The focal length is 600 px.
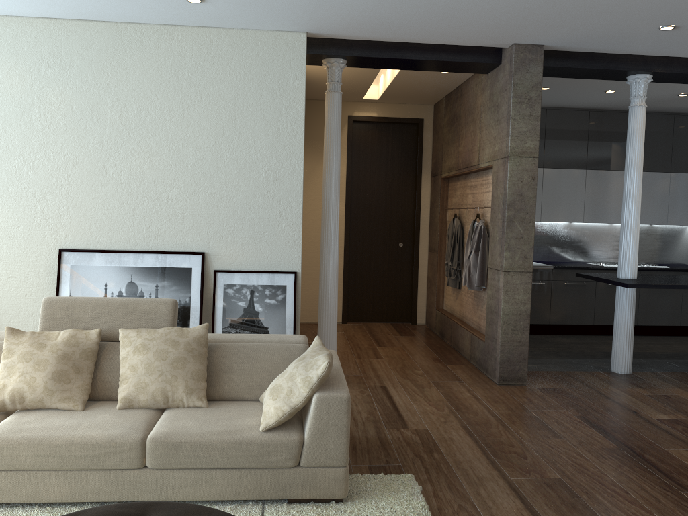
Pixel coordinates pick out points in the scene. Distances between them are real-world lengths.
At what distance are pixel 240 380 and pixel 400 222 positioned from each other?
16.7ft

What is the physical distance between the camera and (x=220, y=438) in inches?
116

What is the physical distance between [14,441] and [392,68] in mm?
4409

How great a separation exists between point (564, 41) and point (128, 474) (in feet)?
15.2

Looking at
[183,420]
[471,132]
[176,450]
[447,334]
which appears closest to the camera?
[176,450]

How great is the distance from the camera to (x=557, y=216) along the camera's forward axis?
26.4 ft

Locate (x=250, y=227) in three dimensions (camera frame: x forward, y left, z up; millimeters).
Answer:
(5052, 795, 259)

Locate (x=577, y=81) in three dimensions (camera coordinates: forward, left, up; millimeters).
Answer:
(6462, -2532, 1913)

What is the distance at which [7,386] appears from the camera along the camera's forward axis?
10.4 feet

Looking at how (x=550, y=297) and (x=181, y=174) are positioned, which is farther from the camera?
(x=550, y=297)

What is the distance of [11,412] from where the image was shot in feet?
10.6

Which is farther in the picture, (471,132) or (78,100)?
(471,132)

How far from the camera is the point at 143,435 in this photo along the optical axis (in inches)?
116

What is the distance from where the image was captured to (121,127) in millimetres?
4906

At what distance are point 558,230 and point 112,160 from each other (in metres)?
6.09

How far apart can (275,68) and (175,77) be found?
2.73 feet

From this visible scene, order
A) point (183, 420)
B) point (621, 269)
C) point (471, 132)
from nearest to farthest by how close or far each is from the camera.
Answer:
point (183, 420) → point (621, 269) → point (471, 132)

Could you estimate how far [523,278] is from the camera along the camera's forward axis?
17.3 ft

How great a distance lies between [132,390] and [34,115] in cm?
280

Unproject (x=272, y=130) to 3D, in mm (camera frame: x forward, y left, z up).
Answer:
(5012, 602, 1071)

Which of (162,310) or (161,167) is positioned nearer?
(162,310)

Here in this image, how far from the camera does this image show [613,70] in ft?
18.1

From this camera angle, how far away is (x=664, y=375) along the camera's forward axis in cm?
583
